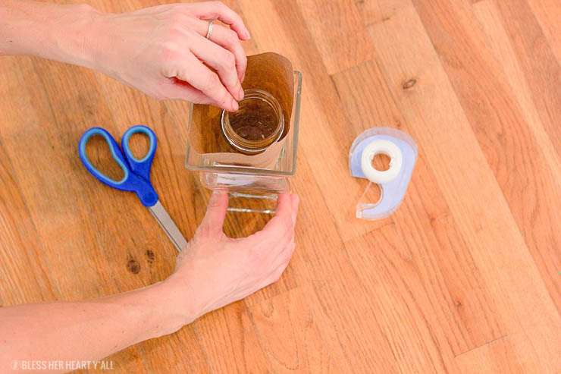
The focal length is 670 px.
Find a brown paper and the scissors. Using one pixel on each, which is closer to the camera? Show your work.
Brown paper: at (256, 78), depth ≈ 57.8 cm
Scissors: at (134, 175), depth ≈ 68.8 cm
Comparison: 57.8 < 68.8
Closer to the camera: brown paper
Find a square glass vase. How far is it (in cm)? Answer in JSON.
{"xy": [252, 178], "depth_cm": 61.0}
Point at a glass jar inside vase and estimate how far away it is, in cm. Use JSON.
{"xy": [253, 123], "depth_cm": 59.5}
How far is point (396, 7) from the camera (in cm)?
74.3
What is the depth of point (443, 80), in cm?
73.0
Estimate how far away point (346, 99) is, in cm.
72.0
